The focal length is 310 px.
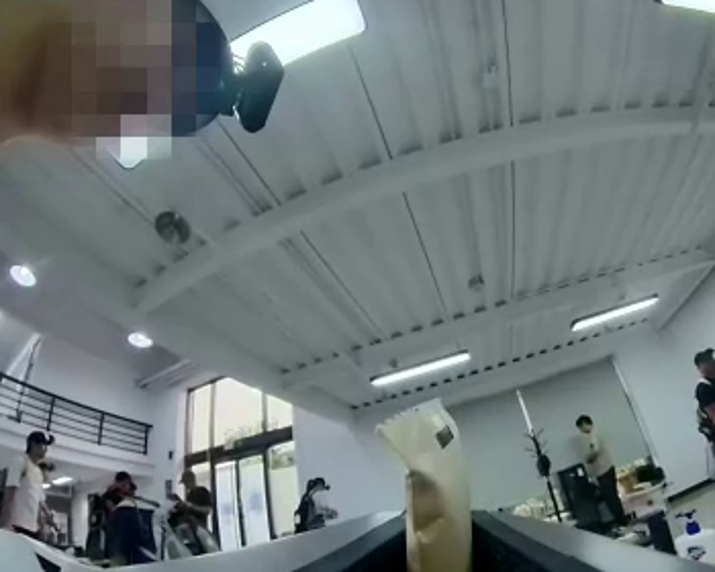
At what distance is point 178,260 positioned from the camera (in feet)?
7.341

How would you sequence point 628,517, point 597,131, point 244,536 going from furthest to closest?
1. point 244,536
2. point 628,517
3. point 597,131

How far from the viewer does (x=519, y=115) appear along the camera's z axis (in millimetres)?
1569

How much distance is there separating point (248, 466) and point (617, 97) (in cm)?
746.8

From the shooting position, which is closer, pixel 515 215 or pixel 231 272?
pixel 515 215

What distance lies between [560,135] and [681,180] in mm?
1546

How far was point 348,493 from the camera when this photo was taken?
4340 mm

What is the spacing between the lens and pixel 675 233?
217.2 centimetres

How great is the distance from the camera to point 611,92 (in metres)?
1.364

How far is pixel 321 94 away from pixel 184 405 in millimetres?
7998

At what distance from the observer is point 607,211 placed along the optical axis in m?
2.052

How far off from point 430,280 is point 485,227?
0.697 meters

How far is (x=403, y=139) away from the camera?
5.677 feet

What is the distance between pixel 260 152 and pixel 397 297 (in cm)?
163.7

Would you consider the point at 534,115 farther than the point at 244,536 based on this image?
No

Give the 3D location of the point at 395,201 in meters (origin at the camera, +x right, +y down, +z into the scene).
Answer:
(0.232, -0.560, 2.056)

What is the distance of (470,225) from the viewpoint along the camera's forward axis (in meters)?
2.214

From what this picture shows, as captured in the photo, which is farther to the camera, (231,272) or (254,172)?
(231,272)

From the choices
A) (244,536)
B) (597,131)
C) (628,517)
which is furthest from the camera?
(244,536)

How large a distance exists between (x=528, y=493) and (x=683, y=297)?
3.759 meters

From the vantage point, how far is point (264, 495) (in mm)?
5171

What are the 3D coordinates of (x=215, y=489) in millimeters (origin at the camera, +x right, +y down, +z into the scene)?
(-3296, 4067, 5713)

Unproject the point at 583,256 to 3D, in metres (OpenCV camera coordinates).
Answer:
(2.117, -0.389, 2.483)
